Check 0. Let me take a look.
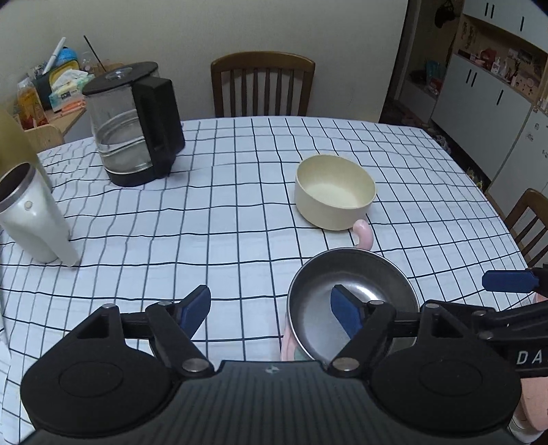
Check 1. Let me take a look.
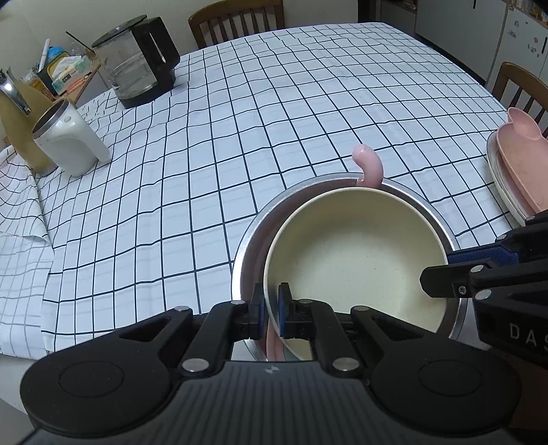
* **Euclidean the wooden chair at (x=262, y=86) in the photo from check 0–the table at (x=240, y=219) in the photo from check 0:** 953mm
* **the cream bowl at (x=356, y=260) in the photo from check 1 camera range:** 170mm
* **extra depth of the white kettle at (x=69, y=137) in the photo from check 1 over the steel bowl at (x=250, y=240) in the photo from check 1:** 85mm
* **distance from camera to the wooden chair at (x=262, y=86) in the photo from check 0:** 1055mm
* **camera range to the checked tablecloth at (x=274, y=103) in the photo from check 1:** 373mm
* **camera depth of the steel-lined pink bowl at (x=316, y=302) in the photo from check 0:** 243mm
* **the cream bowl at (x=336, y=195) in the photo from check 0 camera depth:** 395mm
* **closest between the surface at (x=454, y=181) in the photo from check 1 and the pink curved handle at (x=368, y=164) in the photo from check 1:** the pink curved handle at (x=368, y=164) in the photo from check 1
